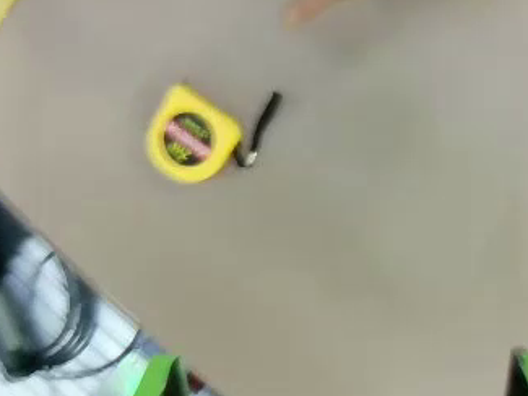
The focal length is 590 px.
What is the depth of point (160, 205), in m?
0.435
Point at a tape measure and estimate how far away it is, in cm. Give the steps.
Pixel: (190, 137)
Endpoints: (148, 130), (260, 140)
Apparent size = √((260 - 148)² + (140 - 130)²) = 112 px
Actual size ≈ 8.1 cm
Depth = focal length × actual size / apparent size = 590 × 8.1 / 112 = 42.7 cm
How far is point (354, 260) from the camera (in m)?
0.440
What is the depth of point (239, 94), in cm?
41.7
